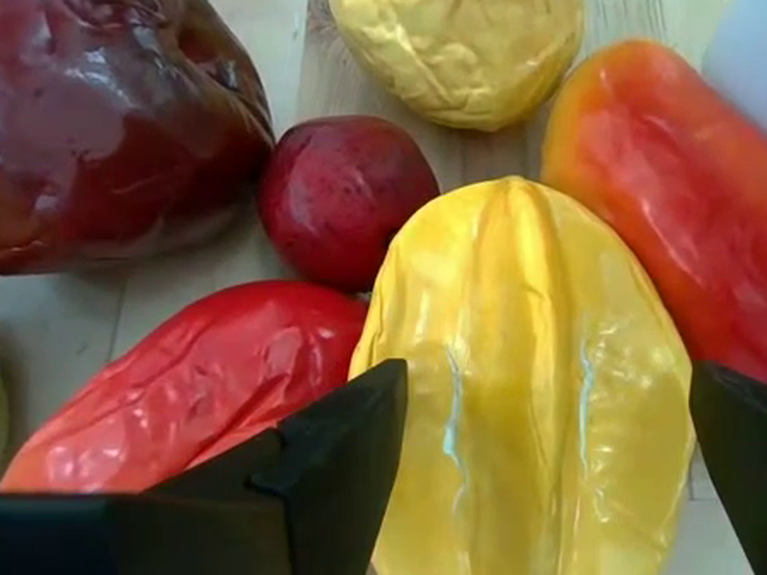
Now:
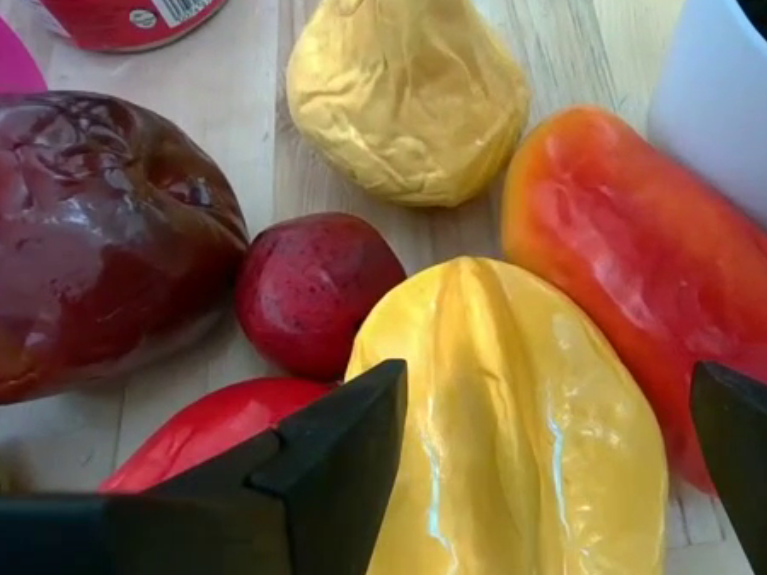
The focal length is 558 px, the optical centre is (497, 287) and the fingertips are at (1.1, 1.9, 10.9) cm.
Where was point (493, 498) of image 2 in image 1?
[518, 420]
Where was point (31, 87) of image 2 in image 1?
out of view
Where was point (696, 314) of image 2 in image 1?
[747, 263]
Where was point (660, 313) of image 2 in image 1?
[710, 257]
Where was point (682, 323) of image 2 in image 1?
[732, 270]
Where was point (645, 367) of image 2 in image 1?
[687, 312]
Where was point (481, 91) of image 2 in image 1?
[544, 4]
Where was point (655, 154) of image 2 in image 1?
[716, 97]
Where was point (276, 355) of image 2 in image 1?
[299, 258]
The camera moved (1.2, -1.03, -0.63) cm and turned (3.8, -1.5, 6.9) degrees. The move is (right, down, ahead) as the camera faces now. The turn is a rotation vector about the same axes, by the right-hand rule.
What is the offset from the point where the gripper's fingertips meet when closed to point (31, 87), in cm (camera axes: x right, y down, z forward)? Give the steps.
Match in image 1: out of view, so can't triangulate
Depth by eye ≈ 18.3 cm
Right of the camera ≈ -15.5 cm
Down from the camera ≈ -6.6 cm
From the fingertips = (right, down, depth) - fingertips = (-15.5, -6.6, 18.3) - (1.1, 1.9, 10.9) = (-16.6, -8.5, 7.4) cm
Between the fingers? no
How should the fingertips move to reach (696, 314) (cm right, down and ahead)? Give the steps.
Match in image 1: (747, 263)
Lens distortion: small
With the camera's turn undone = (747, 263) rotated by (-3.8, 1.5, -6.9) degrees = (762, 269)
Parallax in x = 762 - 696 = 66 px
Pixels from centre = 762 - 497 = 265 px
Depth = (focal length * move right - pixels from centre * move ahead) / parallax = (558 * 1.2 - 265 * (-0.63)) / 66 = (669.6 - (-166.95)) / 66 = 836.55 / 66 = 12.7 cm
Right of the camera = (x - centre x) * depth / focal length = (696 - 497) * 12.7 / 558 = 4.5 cm
Down from the camera = (y - centre y) * depth / focal length = (314 - 287) * 12.7 / 558 = 0.6 cm
From the fingertips = (right, down, depth) - fingertips = (4.5, 0.6, 12.7) - (1.1, 1.9, 10.9) = (3.4, -1.3, 1.8) cm
Between the fingers? no
